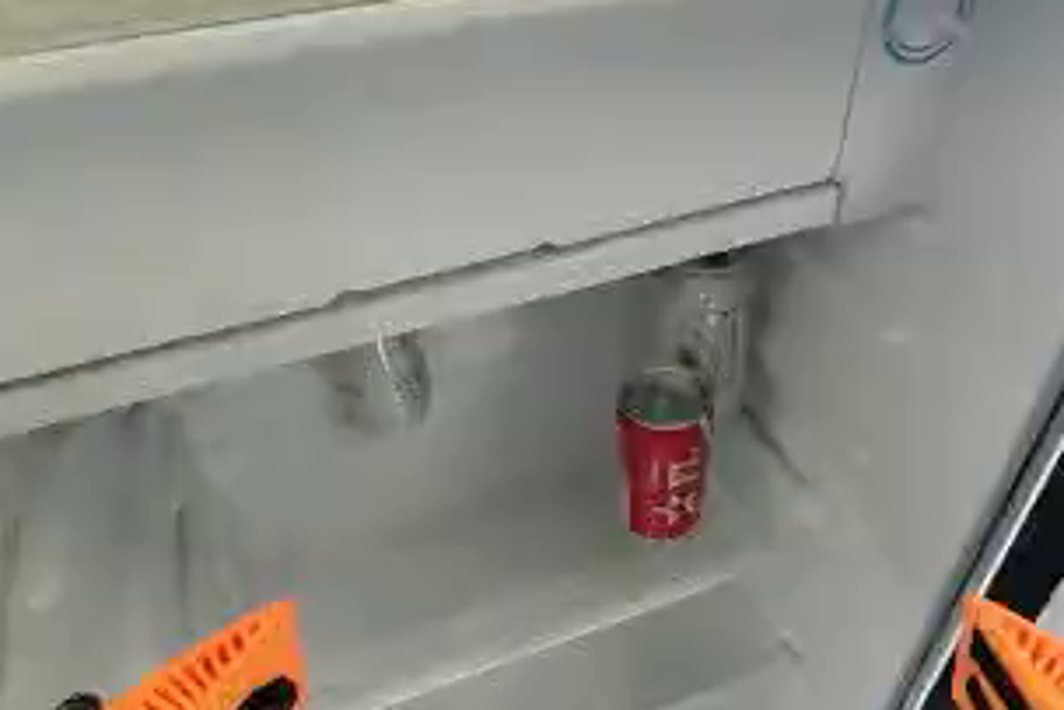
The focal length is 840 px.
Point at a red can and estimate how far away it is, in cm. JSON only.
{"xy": [663, 407], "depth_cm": 47.6}
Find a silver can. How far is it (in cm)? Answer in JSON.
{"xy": [708, 299], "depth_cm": 48.6}
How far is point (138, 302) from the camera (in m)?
0.256
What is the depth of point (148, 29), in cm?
14.2
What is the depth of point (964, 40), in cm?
31.9
